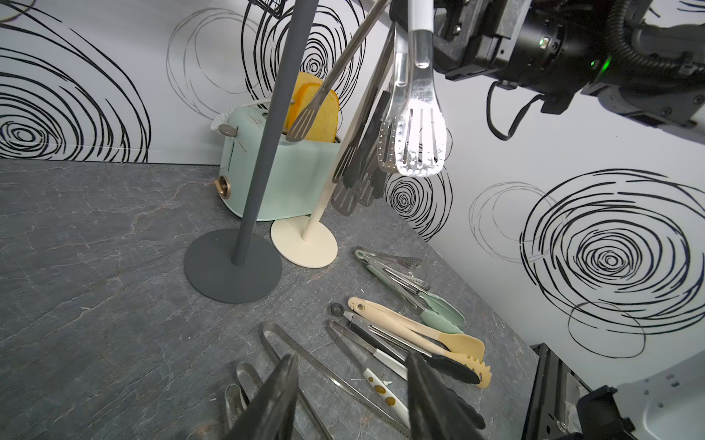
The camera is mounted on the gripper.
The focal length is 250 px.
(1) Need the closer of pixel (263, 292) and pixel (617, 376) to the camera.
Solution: It looks like pixel (263, 292) is nearer.
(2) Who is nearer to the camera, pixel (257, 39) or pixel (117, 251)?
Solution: Pixel (117, 251) is the nearer one.
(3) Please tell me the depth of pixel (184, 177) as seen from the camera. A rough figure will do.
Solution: I'd estimate 19 in.
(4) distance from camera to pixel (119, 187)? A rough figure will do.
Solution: 15 in or so.
